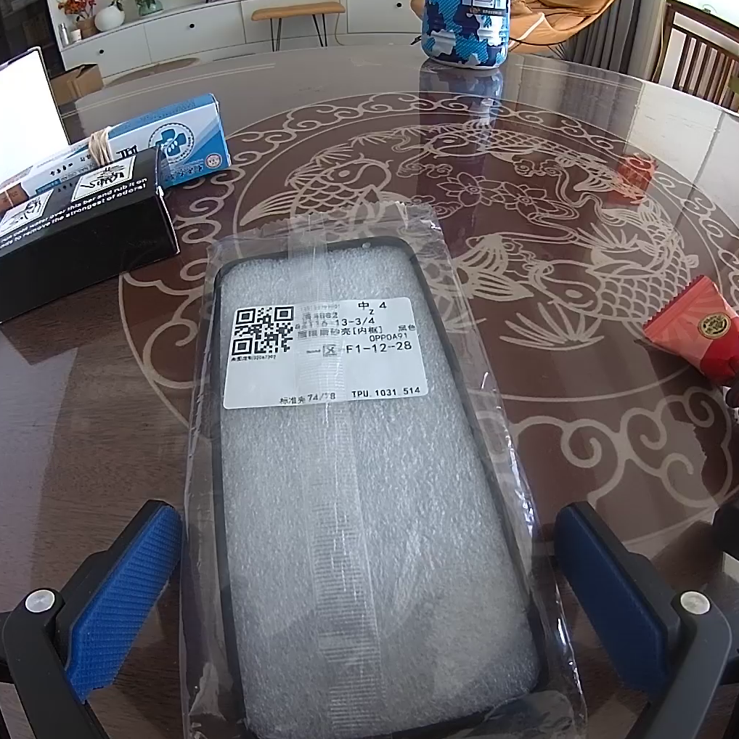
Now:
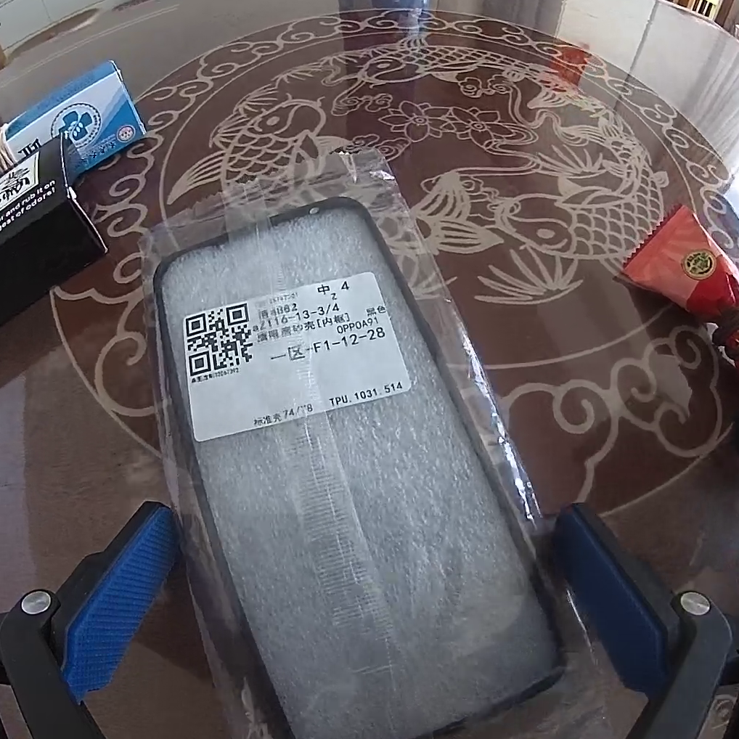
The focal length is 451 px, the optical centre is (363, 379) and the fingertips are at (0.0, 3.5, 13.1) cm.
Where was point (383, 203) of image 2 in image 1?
[430, 251]
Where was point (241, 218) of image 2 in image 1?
[301, 241]
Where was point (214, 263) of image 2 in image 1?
[271, 272]
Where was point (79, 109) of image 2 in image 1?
[177, 128]
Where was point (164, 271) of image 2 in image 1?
[226, 272]
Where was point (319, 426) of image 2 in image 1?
[338, 412]
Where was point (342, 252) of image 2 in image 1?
[385, 279]
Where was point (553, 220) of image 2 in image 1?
[582, 284]
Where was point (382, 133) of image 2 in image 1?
[438, 196]
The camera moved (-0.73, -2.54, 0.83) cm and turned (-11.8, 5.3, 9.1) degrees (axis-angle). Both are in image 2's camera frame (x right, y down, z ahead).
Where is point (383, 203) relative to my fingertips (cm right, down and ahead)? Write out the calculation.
Match in image 1: (430, 251)
Lens distortion: small
Without the rotation = (430, 251) rotated by (11.8, -5.3, -9.1) degrees = (361, 138)
Shift in y = 138 - 203 = -65 px
Pixels from centre = 138 - 379 = -241 px
Depth = (focal length · move down - pixels from centre · move ahead) / shift = (451 · (-2.54) - (-241) · 0.83) / (-65) = (-1145.54 - (-200.03)) / (-65) = -945.51 / (-65) = 14.5 cm
Right of the camera ≈ 0.7 cm
Down from the camera ≈ -6.0 cm
From the fingertips = (right, down, depth) - fingertips = (0.7, -6.0, 14.5) - (0.0, 3.5, 13.1) = (0.7, -9.5, 1.4) cm
Would the fingertips close on that exact spot? no
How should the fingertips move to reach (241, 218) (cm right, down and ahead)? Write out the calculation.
Match in image 1: (301, 241)
Lens distortion: too large to triangulate
Estimated depth ≈ 14.5 cm
Right of the camera ≈ -4.2 cm
Down from the camera ≈ -5.6 cm
From the fingertips = (right, down, depth) - fingertips = (-4.2, -5.6, 14.5) - (0.0, 3.5, 13.1) = (-4.2, -9.1, 1.4) cm
Would the fingertips close on that exact spot? no
